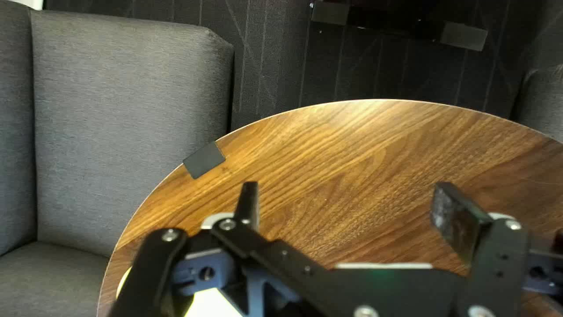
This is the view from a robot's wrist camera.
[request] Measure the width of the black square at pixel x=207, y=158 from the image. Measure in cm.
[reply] 2.7 cm
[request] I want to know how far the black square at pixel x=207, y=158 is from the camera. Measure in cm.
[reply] 39.1 cm
